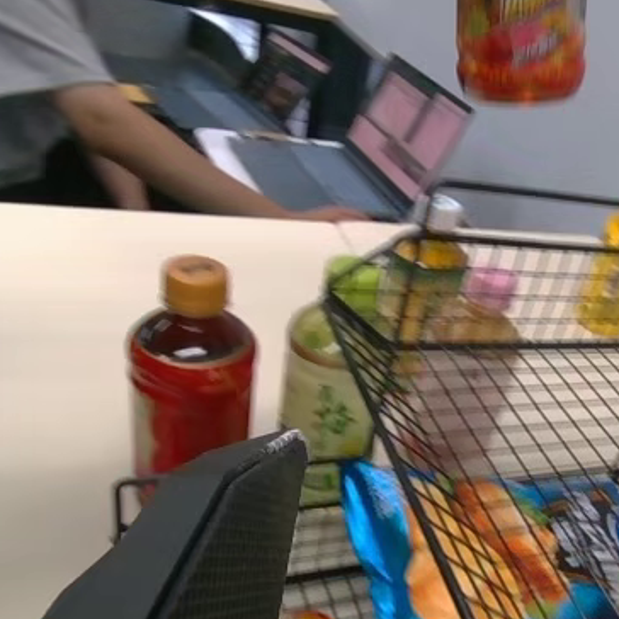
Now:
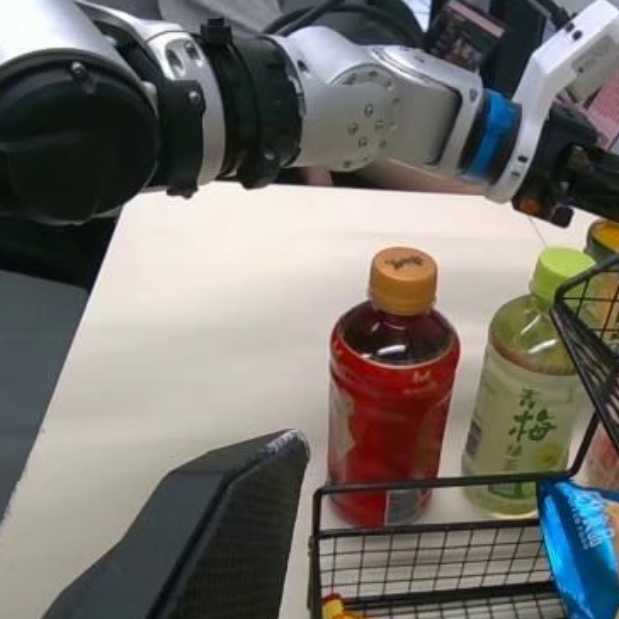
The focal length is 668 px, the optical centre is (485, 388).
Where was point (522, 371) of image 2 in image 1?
[320, 369]
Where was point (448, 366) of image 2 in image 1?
[244, 364]
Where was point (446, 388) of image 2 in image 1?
[244, 385]
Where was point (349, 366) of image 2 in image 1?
[146, 368]
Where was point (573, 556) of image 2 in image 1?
[371, 528]
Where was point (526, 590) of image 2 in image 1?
[338, 573]
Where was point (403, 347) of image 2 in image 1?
[202, 350]
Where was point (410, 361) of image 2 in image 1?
[206, 361]
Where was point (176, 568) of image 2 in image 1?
on the gripper
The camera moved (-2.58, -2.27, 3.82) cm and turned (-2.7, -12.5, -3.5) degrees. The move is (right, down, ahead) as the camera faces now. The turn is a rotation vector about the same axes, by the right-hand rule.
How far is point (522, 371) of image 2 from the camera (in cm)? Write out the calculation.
Same point in image 1: (320, 369)
Lens distortion: small
Without the rotation = (320, 369) rotated by (2.7, 12.5, 3.5) degrees = (471, 333)
Shift in x = 471 - 522 = -51 px
Pixels from centre = 471 - 485 = -14 px
Depth = (focal length * move right - pixels from centre * move ahead) / shift = (668 * (-2.58) - (-14) * 3.82) / (-51) = (-1723.44 - (-53.48)) / (-51) = -1669.96 / (-51) = 32.7 cm
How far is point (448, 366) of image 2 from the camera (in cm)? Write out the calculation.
Same point in image 1: (244, 364)
Lens distortion: small
Without the rotation = (244, 364) rotated by (2.7, 12.5, 3.5) degrees = (401, 325)
Shift in x = 401 - 448 = -47 px
Pixels from centre = 401 - 485 = -84 px
Depth = (focal length * move right - pixels from centre * move ahead) / shift = (668 * (-2.58) - (-84) * 3.82) / (-47) = (-1723.44 - (-320.88)) / (-47) = -1402.56 / (-47) = 29.8 cm
